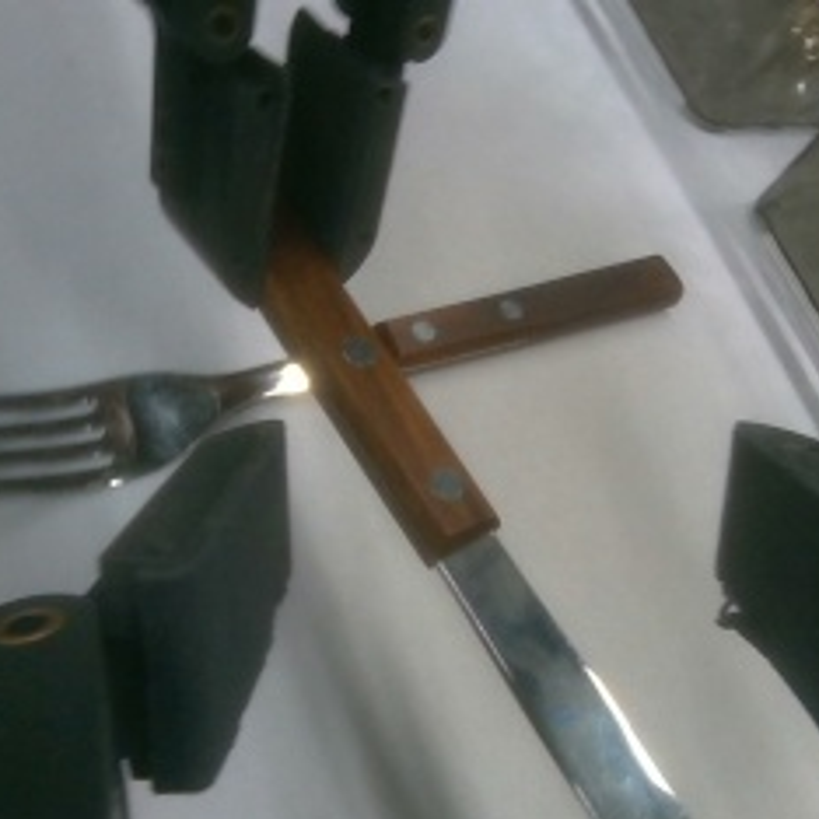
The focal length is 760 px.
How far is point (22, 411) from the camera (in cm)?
16.0
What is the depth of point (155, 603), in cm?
6.7
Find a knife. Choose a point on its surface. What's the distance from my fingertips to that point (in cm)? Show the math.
Where the fingertips would meet: at (496, 479), depth ≈ 11.2 cm
Knife: at (435, 498), depth ≈ 12.4 cm
Ahead = object depth − fingertip depth = 12.4 − 11.2 = 1.2 cm
Right of the fingertips ≈ -0.9 cm
Down from the fingertips ≈ 0.4 cm
Total distance = √(ahead² + right² + down²) = √(1.2² + (-0.9)² + 0.4²) = 1.6 cm
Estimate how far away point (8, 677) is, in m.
0.06
